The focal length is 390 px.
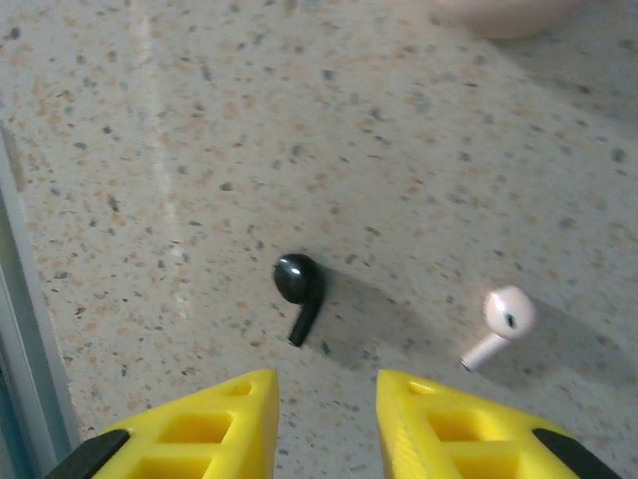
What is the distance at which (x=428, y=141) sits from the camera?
0.117m

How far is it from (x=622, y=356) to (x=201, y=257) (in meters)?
0.149

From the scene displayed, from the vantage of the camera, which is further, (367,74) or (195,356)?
(195,356)

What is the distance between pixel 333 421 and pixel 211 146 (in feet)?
0.350

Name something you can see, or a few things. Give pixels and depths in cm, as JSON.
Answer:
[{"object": "whitish-pink earbud", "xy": [498, 321], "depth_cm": 12.3}, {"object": "black earbud", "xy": [299, 287], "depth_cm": 12.1}]

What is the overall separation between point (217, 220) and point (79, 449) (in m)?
0.077

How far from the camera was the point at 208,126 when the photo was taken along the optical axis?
0.117 m

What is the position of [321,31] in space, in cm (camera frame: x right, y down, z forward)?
(0.0, -6.0, 11.0)

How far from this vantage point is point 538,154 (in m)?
0.117

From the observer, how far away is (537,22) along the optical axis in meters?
0.102

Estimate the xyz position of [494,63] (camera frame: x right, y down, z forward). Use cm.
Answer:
(5.0, -5.2, 11.1)

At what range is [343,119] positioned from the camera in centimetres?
11.6

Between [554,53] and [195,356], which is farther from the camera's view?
[195,356]

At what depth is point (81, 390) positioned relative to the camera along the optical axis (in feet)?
0.473

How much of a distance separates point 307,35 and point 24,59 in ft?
0.273

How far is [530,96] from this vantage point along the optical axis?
0.113 meters

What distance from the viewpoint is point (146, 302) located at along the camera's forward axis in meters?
0.134

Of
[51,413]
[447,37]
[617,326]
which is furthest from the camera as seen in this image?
[51,413]
